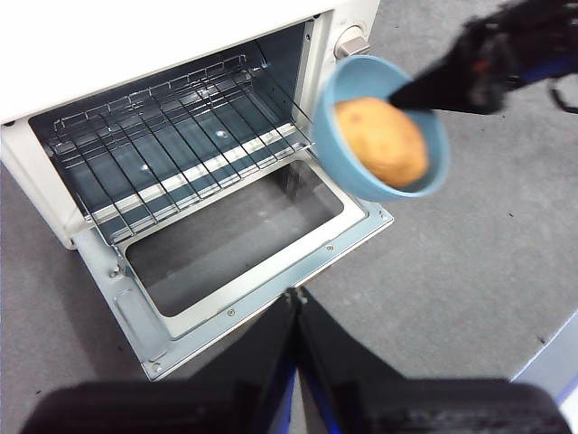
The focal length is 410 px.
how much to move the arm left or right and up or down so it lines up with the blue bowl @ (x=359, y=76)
right by 5.7 cm, up by 6.0 cm
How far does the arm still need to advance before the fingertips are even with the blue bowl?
around 28.8 cm
